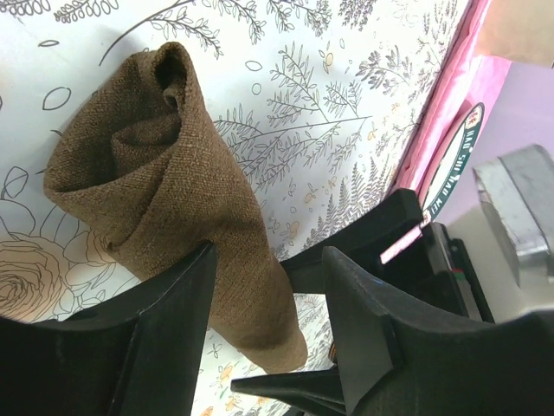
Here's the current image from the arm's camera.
> How far do the fingertips need to slide left or right to match up with the brown cloth napkin located at (141, 166)?
4.1 centimeters to the left
> Give the depth of the brown cloth napkin located at (141, 166) relative to the camera.
Around 11.0 centimeters
